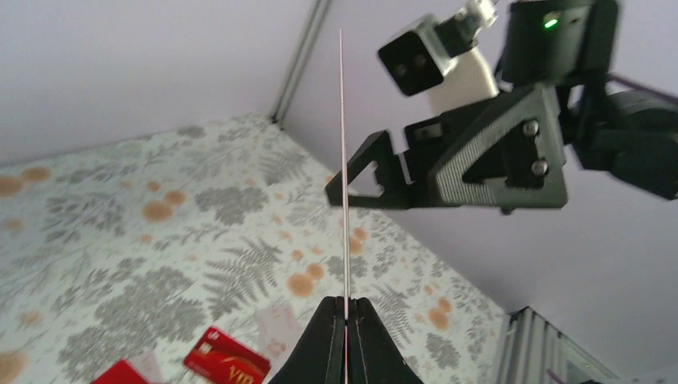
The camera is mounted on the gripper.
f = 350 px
measured depth of the point at [305, 154]	79.8 centimeters
far object the point at [658, 182] vs the point at [538, 166]	the point at [658, 182]
the point at [189, 193] depth	56.2 centimeters
est. distance the point at [305, 154] to the point at [658, 182]	64.0 centimeters
Euclidean distance the point at [189, 193] to the point at [538, 166]	51.9 centimeters
